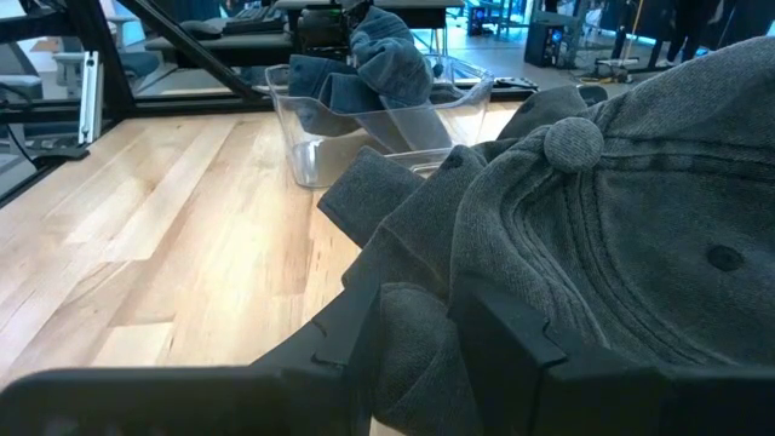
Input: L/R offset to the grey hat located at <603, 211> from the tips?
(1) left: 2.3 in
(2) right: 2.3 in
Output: 2
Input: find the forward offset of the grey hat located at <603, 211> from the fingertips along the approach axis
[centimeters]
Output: 1.9 cm
